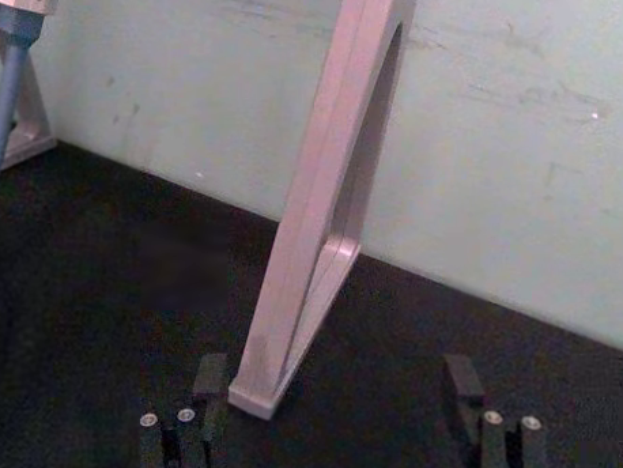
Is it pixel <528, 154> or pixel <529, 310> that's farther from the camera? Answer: Pixel <529, 310>
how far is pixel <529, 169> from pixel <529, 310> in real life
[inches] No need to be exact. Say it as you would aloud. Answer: Four inches
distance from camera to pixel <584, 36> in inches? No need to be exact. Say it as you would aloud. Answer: Twelve inches
